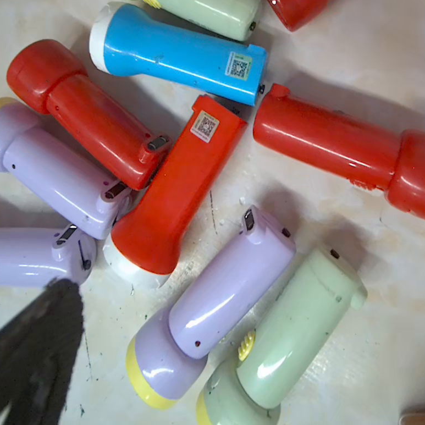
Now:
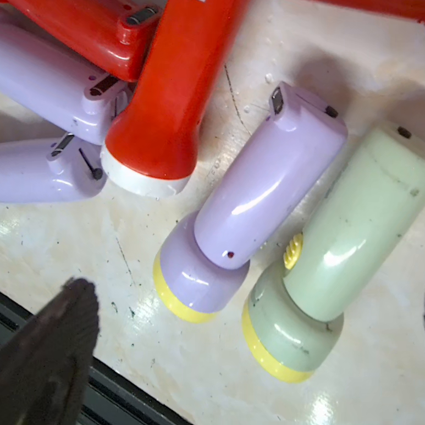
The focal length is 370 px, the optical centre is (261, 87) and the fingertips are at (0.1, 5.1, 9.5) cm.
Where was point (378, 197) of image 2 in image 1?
[314, 300]
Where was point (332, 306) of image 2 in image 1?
[274, 394]
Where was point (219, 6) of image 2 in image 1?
[217, 147]
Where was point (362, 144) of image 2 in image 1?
[305, 260]
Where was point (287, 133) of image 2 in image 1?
[254, 246]
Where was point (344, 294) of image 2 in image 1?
[284, 383]
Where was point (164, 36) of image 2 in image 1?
[174, 162]
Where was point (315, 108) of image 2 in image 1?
[275, 228]
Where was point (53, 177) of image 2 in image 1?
[51, 263]
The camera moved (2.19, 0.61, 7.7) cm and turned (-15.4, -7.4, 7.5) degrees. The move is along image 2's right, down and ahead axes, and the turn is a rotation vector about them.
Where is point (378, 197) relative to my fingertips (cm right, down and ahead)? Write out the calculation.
Same point in image 1: (314, 300)
Lens distortion: small, but non-square pixels can throw off triangulation
Estimated depth ≈ 15.3 cm
Right of the camera ≈ 4.9 cm
Down from the camera ≈ 4.2 cm
Offset = (right, down, depth) - fingertips = (4.9, 4.2, 15.3) - (0.1, 5.1, 9.5) = (4.8, -0.9, 5.8) cm
If I closed now, would that point be between the fingertips? no
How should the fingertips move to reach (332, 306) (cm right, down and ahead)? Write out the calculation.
Same point in image 1: (274, 394)
Lens distortion: small, but non-square pixels can throw off triangulation
Estimated depth ≈ 16.9 cm
Right of the camera ≈ 3.3 cm
Down from the camera ≈ 9.3 cm
Offset = (right, down, depth) - fingertips = (3.3, 9.3, 16.9) - (0.1, 5.1, 9.5) = (3.2, 4.2, 7.4) cm
If I closed now, would that point be between the fingertips? no
